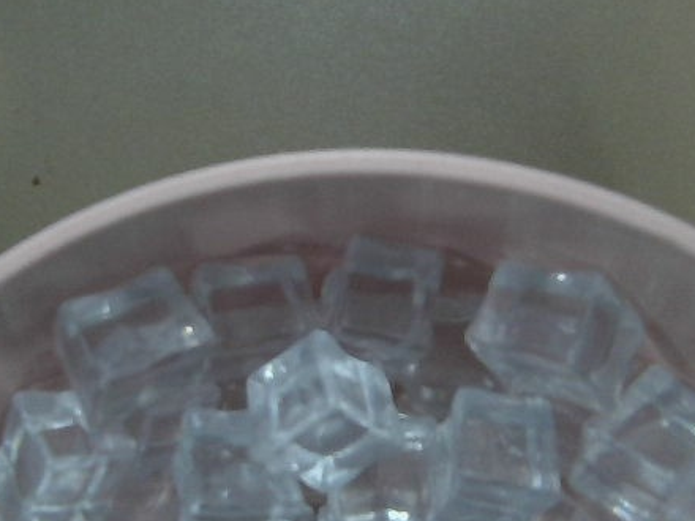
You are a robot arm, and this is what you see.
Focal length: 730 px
depth order the point at 439,196 vs the point at 389,322 - farther	point at 389,322
dist the point at 439,196 to the point at 389,322 (millimeters)	43
the point at 618,382 z distance from camera (millimeters)	138
the point at 297,144 distance from viewpoint (millimeters)	201
the point at 49,476 distance from lens (millimeters)	144
the point at 116,272 depth estimate (millimeters)	121
the point at 116,272 → the point at 618,382 length (millimeters)	93
